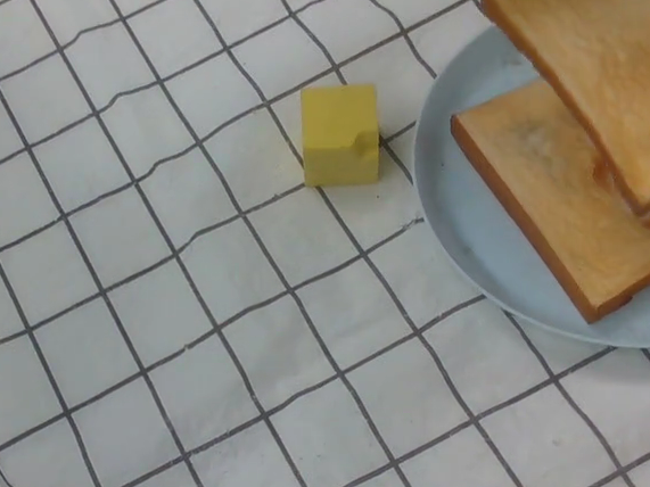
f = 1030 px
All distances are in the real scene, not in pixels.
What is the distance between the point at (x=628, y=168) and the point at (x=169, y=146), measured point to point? 23 centimetres
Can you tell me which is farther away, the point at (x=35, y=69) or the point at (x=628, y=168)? the point at (x=35, y=69)
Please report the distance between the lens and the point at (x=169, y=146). 53 centimetres
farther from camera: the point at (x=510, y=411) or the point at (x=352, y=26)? the point at (x=352, y=26)
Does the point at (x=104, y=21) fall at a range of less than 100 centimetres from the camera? yes
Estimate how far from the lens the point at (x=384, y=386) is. 46 centimetres
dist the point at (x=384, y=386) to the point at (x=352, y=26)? 20 centimetres
